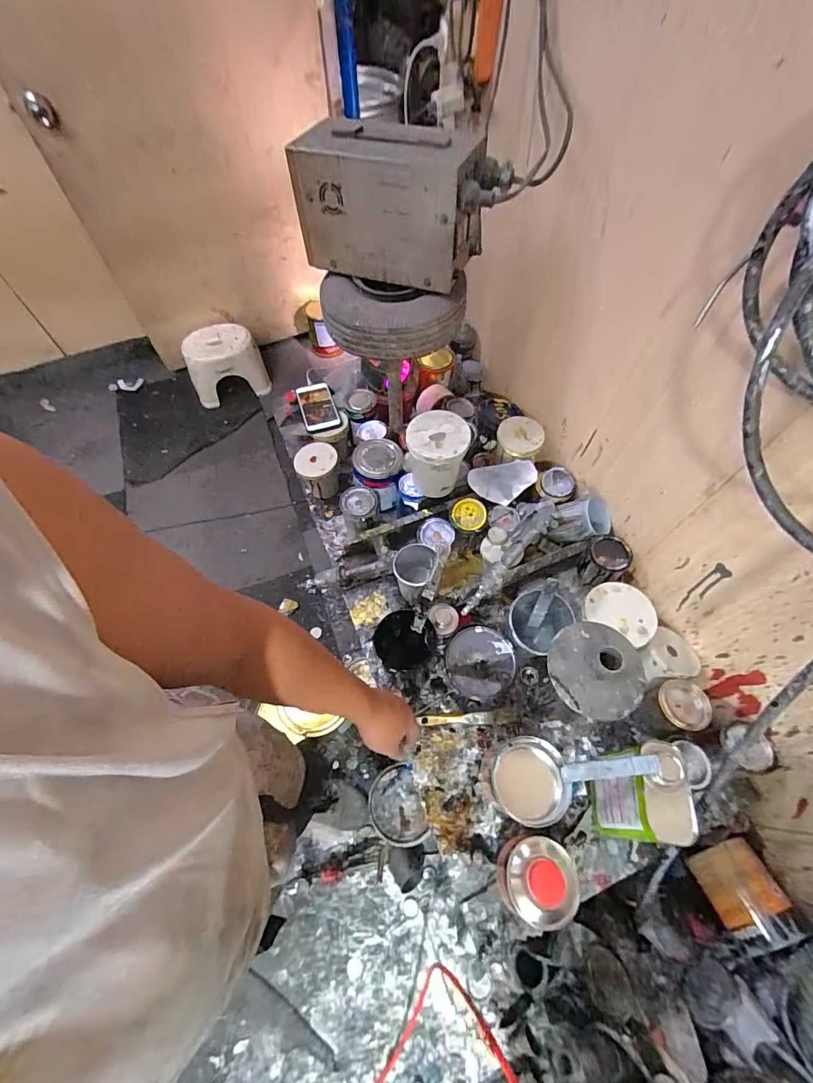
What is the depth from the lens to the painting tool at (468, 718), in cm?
74.5
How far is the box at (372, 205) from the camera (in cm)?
62.6
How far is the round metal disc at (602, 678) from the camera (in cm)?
50.3
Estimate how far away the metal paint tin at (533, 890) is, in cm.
61.0
